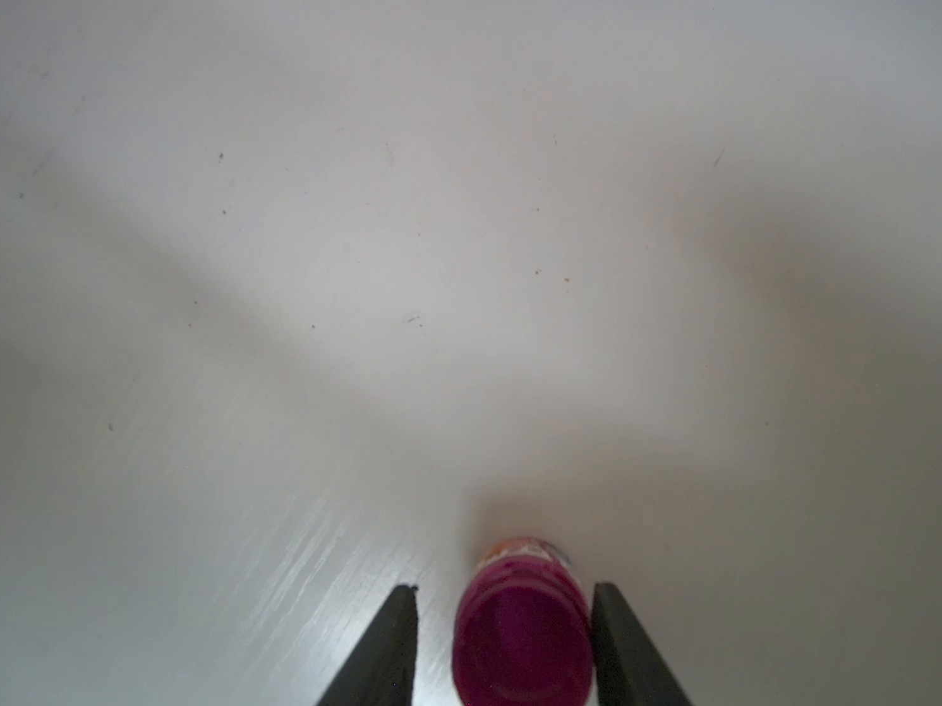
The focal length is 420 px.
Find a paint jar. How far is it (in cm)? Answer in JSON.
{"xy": [531, 582], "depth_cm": 9.2}
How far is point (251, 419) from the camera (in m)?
0.126
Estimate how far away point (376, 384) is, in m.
0.126
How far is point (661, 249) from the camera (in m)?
0.130
